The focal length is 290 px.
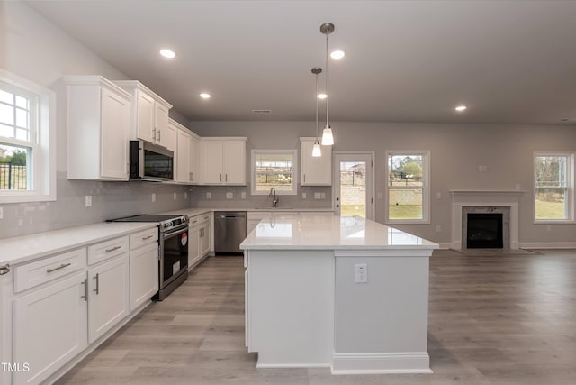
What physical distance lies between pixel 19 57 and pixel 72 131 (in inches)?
25.6

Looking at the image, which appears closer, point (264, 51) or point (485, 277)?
point (264, 51)

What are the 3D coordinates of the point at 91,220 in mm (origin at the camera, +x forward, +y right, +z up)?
(2924, -2012, -285)

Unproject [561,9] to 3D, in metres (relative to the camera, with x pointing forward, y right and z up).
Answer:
(2.25, 2.15, 1.44)

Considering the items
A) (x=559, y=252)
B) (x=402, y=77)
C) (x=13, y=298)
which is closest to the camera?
(x=13, y=298)

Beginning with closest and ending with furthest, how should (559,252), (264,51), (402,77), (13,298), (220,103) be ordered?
(13,298), (264,51), (402,77), (220,103), (559,252)

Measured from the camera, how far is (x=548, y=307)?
3.01 m

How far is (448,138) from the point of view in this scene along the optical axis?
6004 millimetres

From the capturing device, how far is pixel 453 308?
299 cm

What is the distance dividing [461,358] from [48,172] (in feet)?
11.8

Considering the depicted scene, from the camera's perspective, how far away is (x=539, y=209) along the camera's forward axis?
6.15 m

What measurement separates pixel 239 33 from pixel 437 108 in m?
3.80

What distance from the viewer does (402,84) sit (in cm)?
381

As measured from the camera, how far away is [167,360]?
6.87ft

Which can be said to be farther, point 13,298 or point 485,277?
point 485,277

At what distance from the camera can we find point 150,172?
3.36 m

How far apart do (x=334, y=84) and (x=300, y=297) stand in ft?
9.44

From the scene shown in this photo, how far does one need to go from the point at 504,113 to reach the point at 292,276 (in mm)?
5434

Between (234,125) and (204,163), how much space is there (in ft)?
3.36

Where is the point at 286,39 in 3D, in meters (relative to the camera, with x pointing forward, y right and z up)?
(2.70, -0.01, 1.45)

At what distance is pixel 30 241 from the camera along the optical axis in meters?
1.97

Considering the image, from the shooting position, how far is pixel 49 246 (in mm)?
1800

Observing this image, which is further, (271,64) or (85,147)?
(271,64)
